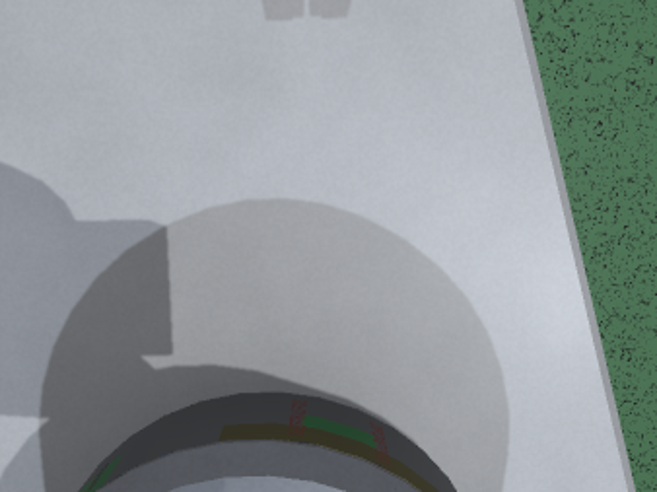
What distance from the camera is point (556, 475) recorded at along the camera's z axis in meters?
0.17

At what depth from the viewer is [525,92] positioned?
0.519 feet

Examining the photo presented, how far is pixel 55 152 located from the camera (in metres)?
0.16

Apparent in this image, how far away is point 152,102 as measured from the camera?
0.518 ft

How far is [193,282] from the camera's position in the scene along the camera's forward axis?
0.531 feet

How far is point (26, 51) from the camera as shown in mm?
157

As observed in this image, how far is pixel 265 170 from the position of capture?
0.524 feet

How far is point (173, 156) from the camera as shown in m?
0.16
